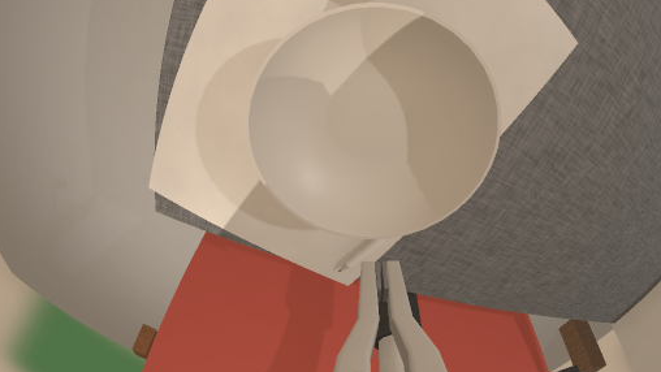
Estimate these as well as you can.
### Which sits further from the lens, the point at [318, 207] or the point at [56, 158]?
The point at [56, 158].

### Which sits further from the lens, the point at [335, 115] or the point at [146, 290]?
The point at [146, 290].

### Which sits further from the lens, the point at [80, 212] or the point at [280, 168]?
The point at [80, 212].

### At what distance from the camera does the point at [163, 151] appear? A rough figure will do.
Approx. 28 centimetres.

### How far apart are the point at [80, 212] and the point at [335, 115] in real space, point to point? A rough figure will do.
Approx. 230 centimetres.

